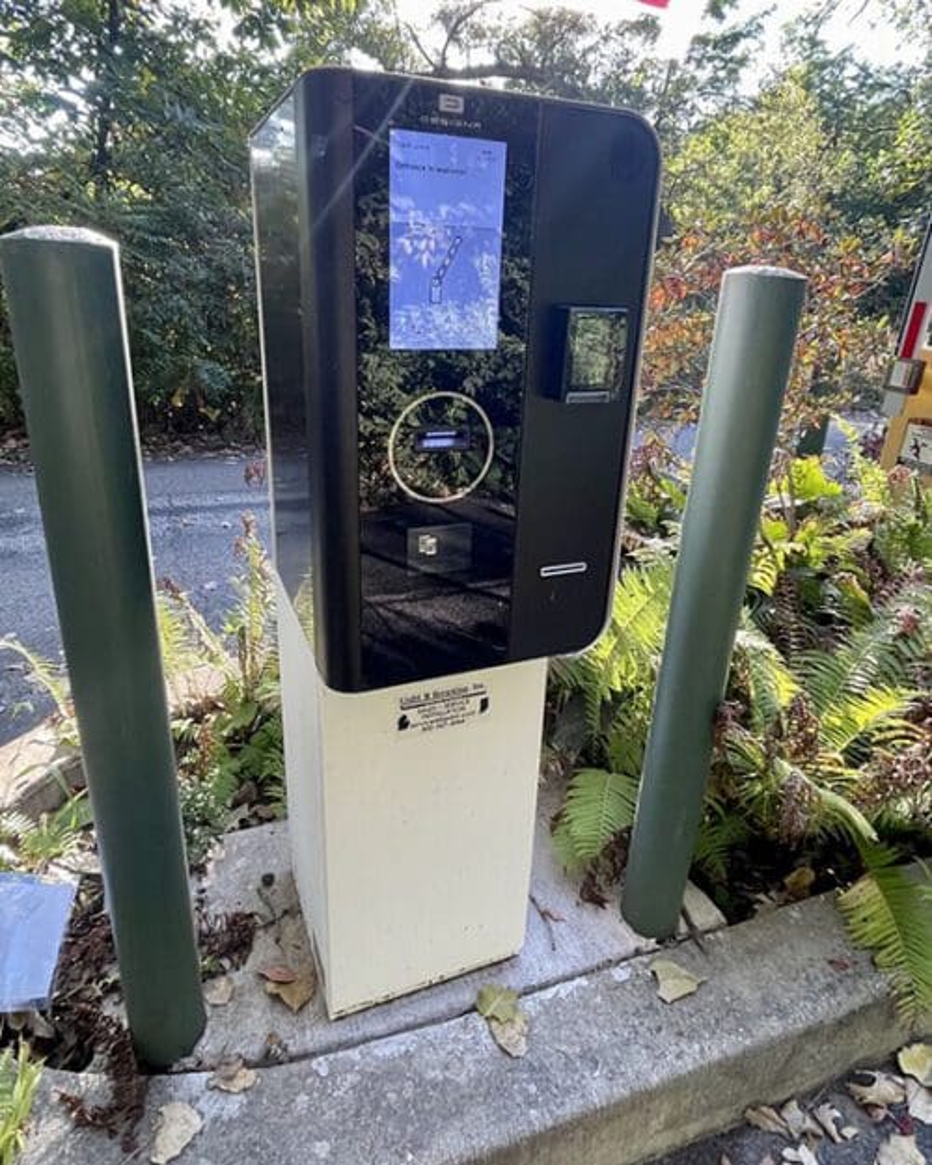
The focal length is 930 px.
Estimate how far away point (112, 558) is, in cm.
116.4
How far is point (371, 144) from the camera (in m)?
1.046
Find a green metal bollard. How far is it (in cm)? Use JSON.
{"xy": [711, 580], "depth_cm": 147.8}
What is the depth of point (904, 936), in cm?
164.6
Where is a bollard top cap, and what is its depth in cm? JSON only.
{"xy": [765, 273], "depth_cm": 133.0}
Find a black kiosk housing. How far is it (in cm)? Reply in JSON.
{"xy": [448, 366], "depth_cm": 116.4}
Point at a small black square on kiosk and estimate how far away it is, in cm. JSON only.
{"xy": [593, 355], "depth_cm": 121.0}
